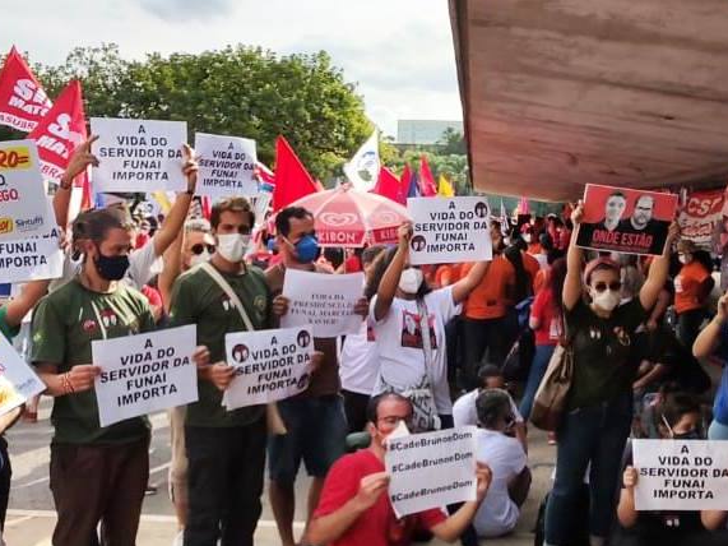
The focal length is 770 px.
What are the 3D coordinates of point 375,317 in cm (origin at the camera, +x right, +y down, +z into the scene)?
(6, 27, 471)

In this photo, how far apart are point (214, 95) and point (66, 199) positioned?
89.2 ft

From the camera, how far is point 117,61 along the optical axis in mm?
31878

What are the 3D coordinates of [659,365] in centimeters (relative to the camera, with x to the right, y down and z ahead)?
(224, 71, 603)

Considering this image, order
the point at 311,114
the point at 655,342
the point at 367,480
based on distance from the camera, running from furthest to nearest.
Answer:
the point at 311,114 > the point at 655,342 > the point at 367,480

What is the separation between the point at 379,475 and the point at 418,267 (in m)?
2.15

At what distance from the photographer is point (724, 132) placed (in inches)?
267

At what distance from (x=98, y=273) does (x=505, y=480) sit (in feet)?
9.59

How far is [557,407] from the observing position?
14.1 feet

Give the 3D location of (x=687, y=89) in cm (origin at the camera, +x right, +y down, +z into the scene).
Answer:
(206, -117, 517)

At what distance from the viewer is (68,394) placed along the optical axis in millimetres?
3202

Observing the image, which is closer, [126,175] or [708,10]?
[708,10]

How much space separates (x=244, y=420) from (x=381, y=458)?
78 cm

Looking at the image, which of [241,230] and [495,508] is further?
[495,508]

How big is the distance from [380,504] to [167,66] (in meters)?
30.6

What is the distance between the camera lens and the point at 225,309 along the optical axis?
374 centimetres

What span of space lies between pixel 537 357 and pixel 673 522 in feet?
9.61

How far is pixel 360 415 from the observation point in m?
5.07

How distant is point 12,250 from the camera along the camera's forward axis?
334 centimetres

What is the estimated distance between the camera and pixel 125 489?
3.41m

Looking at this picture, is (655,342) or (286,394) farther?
(655,342)

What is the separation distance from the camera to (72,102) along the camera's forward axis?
20.0 feet

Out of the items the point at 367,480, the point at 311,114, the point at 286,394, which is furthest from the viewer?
the point at 311,114
